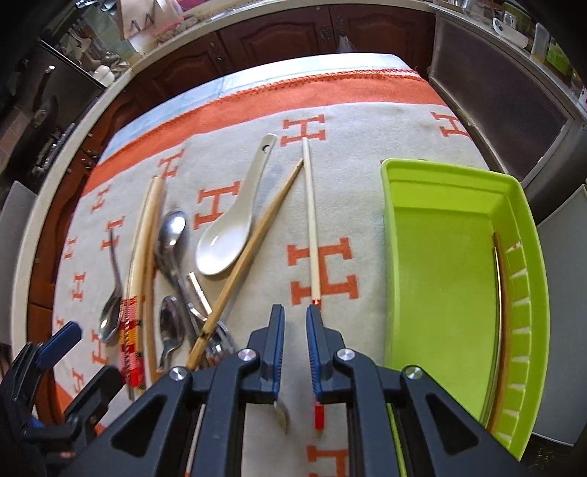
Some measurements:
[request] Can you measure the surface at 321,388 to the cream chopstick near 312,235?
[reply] Looks like 11.1 centimeters.
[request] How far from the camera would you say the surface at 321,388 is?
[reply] Somewhere near 6.8 centimeters.
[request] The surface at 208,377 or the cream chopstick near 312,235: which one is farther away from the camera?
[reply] The cream chopstick near 312,235 sits farther back.
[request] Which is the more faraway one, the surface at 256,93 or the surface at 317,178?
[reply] The surface at 256,93 is further away.
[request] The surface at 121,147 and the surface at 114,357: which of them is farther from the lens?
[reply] Probably the surface at 121,147.
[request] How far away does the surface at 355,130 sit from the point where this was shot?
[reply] 19.4 centimeters from the camera.
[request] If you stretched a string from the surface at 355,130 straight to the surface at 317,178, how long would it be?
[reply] Around 7.3 centimeters.
